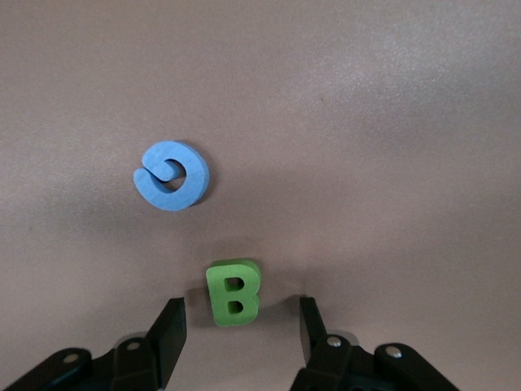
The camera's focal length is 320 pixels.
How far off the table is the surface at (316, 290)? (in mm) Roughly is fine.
About 0 millimetres
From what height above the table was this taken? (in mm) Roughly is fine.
About 147 millimetres
